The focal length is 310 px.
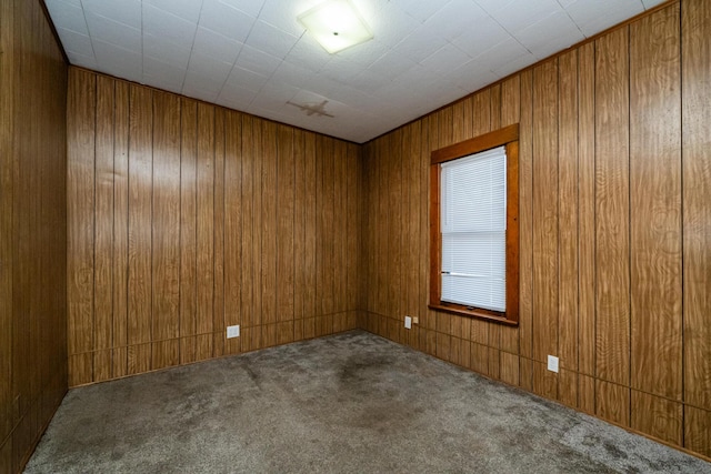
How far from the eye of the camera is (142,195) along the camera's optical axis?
9.78 feet

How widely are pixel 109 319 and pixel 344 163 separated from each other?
10.5 ft

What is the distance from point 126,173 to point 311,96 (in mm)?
1913

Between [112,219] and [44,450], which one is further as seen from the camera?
[112,219]

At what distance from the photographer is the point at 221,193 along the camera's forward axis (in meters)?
3.44

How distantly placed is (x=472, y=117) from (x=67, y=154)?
366 cm

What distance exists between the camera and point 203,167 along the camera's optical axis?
3334 mm

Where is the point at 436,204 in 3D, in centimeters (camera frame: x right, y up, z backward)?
(90, 36, -352)

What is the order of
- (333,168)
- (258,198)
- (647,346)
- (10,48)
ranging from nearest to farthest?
(10,48)
(647,346)
(258,198)
(333,168)

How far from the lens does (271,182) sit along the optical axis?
3820 millimetres

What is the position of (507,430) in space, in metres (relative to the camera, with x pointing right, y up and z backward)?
(1.00, -1.28, -2.07)

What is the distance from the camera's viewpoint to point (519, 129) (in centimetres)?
275

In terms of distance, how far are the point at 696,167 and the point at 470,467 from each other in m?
2.21

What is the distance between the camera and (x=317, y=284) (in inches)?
165

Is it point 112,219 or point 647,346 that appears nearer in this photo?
point 647,346

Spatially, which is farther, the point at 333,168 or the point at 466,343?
the point at 333,168

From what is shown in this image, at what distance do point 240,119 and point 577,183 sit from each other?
3372 millimetres

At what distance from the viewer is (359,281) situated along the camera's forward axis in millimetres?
4586

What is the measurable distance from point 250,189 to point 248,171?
207mm

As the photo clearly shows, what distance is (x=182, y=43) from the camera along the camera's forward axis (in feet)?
7.80

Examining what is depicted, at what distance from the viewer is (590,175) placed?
7.59ft

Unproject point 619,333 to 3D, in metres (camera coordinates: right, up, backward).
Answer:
(1.82, -0.67, -2.16)

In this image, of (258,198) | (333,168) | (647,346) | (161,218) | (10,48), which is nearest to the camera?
(10,48)
